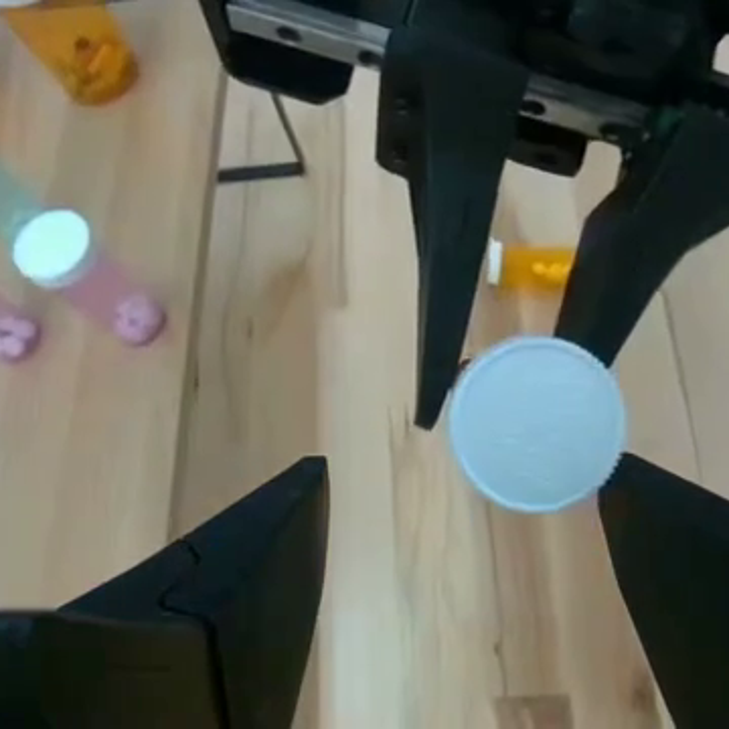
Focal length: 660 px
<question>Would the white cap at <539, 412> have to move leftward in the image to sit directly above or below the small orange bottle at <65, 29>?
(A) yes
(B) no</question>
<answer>A</answer>
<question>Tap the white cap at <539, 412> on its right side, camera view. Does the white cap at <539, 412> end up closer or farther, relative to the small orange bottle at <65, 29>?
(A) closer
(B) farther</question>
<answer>A</answer>
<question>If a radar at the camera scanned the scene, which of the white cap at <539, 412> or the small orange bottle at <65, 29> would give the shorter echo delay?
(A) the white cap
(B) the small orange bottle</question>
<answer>A</answer>
